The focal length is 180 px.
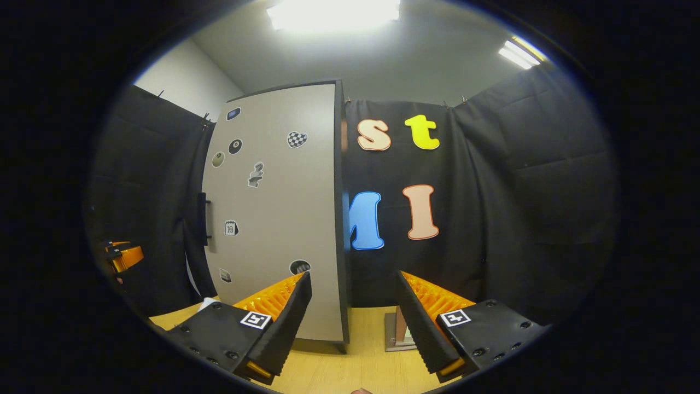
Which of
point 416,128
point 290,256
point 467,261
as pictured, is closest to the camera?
point 290,256

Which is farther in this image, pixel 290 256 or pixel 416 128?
pixel 416 128

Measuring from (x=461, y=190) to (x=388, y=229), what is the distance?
17.71 inches

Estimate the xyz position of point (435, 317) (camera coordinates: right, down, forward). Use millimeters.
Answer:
(47, 73, 67)

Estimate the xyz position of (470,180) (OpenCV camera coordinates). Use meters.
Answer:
(0.620, -0.123, 0.752)

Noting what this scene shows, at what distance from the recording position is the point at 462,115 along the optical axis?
2.606 feet

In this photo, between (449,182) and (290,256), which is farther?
(449,182)

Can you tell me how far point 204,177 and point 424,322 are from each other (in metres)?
0.56

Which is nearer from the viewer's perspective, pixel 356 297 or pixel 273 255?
pixel 273 255

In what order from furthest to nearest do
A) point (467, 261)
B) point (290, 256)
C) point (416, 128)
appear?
point (416, 128)
point (467, 261)
point (290, 256)

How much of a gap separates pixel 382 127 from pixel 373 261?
872 mm

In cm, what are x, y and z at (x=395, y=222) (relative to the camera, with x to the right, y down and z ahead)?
(21.9, 12.0, 84.2)

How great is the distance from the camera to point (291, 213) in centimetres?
33.3

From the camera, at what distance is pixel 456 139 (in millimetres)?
830

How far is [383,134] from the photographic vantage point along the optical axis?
97.8 cm

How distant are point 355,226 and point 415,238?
12.23 inches

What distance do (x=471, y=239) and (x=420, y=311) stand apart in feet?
2.75

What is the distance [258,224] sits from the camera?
337mm

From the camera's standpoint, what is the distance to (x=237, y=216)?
0.34 metres

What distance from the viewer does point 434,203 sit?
82.1 cm

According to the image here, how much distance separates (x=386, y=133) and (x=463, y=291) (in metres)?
1.10

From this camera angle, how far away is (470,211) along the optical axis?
2.371ft

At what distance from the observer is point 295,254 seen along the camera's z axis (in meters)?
0.32
